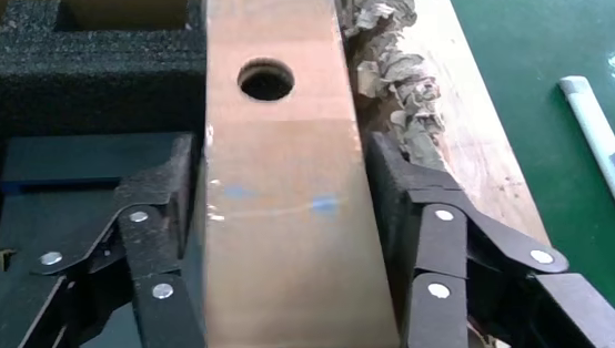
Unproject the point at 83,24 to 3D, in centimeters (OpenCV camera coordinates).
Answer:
(-18.4, -12.3, 37.4)

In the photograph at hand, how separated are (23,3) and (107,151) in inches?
4.96

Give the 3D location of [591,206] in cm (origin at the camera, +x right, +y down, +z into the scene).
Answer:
(66.1, 7.4, 121.9)

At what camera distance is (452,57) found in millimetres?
1222

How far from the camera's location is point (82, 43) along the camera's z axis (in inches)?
12.67

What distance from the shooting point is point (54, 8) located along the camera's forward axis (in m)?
0.335

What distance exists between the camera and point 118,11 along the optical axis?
37.2 centimetres

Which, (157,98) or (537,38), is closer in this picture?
(157,98)

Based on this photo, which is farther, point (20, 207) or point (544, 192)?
point (544, 192)

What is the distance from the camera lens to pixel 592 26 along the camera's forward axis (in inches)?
57.69

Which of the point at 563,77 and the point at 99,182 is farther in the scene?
the point at 563,77

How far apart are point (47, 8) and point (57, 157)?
0.114m

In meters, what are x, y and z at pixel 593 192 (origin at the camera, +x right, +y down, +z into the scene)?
(0.677, 0.041, 1.237)

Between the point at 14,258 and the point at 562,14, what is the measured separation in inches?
61.52

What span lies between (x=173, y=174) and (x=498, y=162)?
110.8cm

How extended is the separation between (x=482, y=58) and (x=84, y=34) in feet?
3.975

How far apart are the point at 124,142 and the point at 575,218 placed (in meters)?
1.131

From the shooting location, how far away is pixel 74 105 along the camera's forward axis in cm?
33.6

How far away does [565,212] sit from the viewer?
3.942 ft

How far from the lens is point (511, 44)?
1.380 meters

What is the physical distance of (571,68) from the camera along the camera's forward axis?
138.6 centimetres
